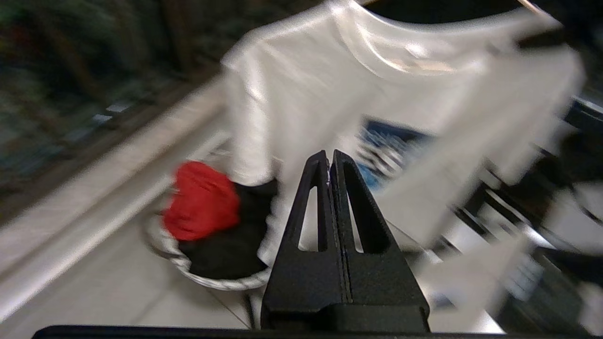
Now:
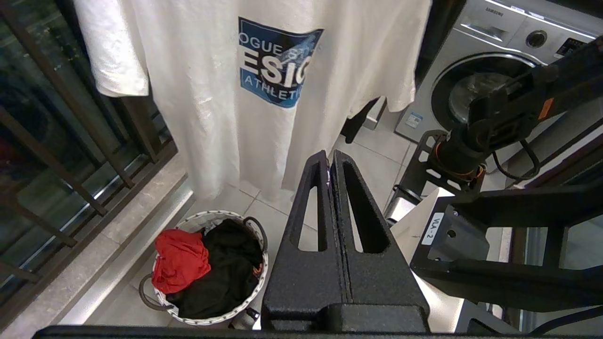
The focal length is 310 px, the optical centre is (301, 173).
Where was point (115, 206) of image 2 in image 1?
[136, 125]
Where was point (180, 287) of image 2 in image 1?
[195, 235]
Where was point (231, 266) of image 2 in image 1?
[261, 222]
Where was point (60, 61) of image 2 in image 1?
out of view
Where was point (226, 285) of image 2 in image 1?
[251, 243]
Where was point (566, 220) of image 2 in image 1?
out of view
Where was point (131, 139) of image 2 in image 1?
[168, 49]
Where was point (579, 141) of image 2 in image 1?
out of view
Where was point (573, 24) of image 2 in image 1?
out of view
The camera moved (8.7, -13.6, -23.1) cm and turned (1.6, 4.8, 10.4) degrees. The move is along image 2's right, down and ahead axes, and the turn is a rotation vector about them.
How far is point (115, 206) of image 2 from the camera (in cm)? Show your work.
Same point in image 1: (136, 125)
Lens distortion: small
Corrected for the turn = (136, 125) rotated by (-1.6, -4.8, -10.4) degrees = (96, 166)
Disparity in y = 166 − 206 = -40 px
Pixels from centre = 166 − 173 = -7 px
Depth = (focal length × move down − pixels from centre × move ahead) / disparity = (310 × (-13.6) − (-7) × (-23.1)) / (-40) = (-4216 − 161.7) / (-40) = -4377.7 / (-40) = 109.4 cm
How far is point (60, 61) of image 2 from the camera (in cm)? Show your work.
Same point in image 1: out of view, so can't triangulate
Estimated depth ≈ 77.7 cm
